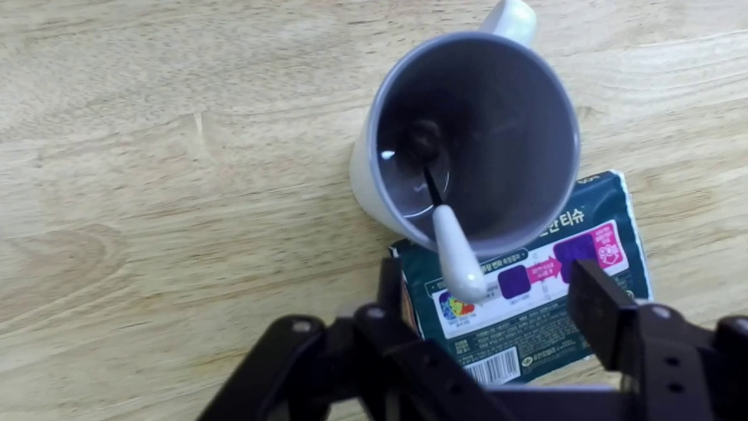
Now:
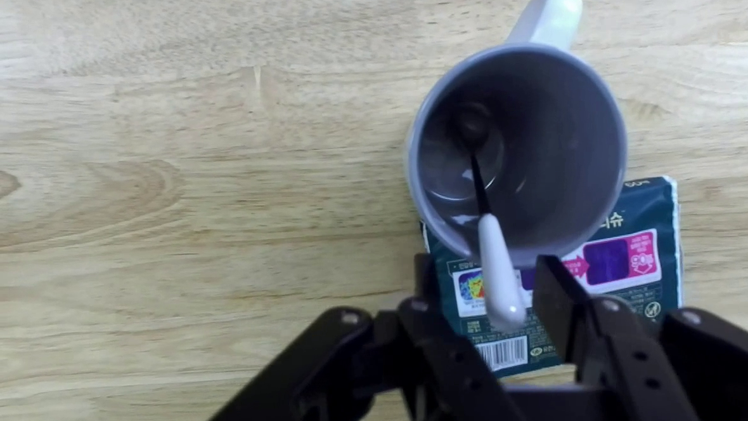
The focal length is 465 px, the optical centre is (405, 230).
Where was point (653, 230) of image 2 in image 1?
[612, 221]
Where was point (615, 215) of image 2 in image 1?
[576, 211]
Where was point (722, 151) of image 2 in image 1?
[654, 142]
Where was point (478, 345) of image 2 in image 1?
[469, 365]
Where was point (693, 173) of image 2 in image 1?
[633, 165]
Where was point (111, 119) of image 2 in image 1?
[36, 187]
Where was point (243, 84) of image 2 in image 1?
[183, 132]
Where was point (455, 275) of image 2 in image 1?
[435, 295]
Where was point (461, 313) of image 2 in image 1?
[447, 334]
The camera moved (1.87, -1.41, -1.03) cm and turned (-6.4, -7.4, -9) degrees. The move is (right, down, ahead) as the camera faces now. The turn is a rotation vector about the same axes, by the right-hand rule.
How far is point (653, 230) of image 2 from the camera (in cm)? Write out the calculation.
In image 1: (612, 221)
Lens distortion: small
With the camera's turn undone = (612, 221) rotated by (6.4, 7.4, 9) degrees = (693, 206)
Disparity in x = 693 - 653 = 40 px
Pixels from centre = 693 - 405 = 288 px
Depth = (focal length * move right - pixels from centre * move ahead) / disparity = (465 * 1.87 - 288 * (-1.03)) / 40 = (869.55 - (-296.64)) / 40 = 1166.19 / 40 = 29.2 cm
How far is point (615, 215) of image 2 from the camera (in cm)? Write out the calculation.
In image 1: (576, 211)
Lens distortion: small
With the camera's turn undone = (576, 211) rotated by (6.4, 7.4, 9) degrees = (655, 190)
Disparity in x = 655 - 615 = 40 px
Pixels from centre = 655 - 405 = 250 px
Depth = (focal length * move right - pixels from centre * move ahead) / disparity = (465 * 1.87 - 250 * (-1.03)) / 40 = (869.55 - (-257.5)) / 40 = 1127.05 / 40 = 28.2 cm
